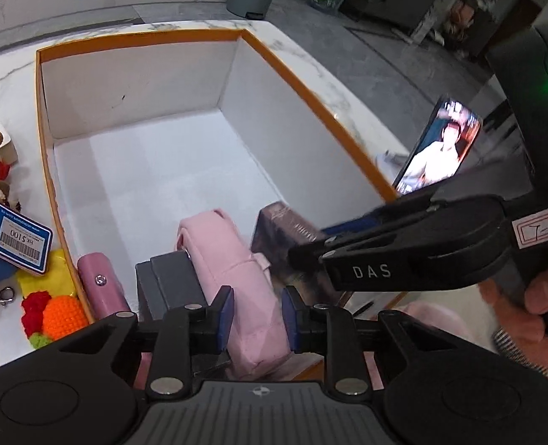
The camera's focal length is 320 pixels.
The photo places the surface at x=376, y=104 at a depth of 56.7 inches.
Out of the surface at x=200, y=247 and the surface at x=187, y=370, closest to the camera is the surface at x=187, y=370.
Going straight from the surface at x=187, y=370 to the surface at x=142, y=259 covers 7.2 inches.
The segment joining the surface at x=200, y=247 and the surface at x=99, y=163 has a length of 6.7 inches.
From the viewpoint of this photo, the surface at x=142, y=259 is 9.1 inches away.
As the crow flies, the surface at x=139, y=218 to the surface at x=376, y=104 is 57.6 inches.
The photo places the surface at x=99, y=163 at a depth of 10.1 inches.
